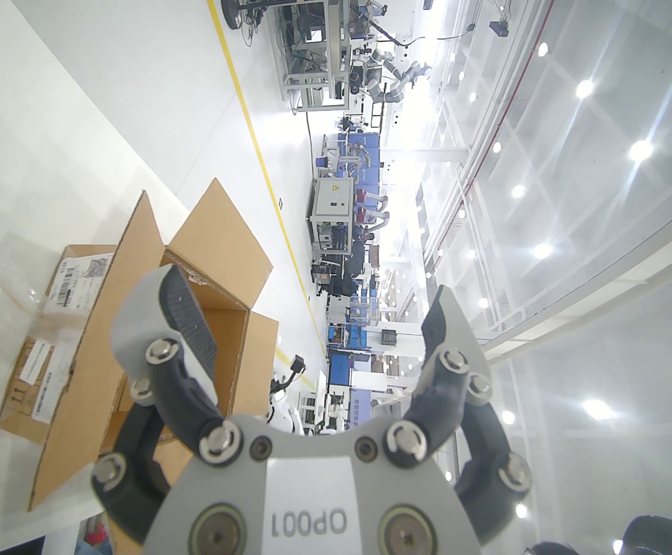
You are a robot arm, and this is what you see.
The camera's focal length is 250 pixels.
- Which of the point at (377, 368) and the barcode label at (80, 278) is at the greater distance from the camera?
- The point at (377, 368) sits farther back.
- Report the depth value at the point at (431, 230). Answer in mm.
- Roughly 7393 mm.
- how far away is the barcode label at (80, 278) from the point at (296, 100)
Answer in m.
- roughly 4.125 m
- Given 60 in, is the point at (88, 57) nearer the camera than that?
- Yes
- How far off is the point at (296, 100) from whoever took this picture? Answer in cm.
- It's roughly 359.1 cm from the lens.
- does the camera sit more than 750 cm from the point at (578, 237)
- No
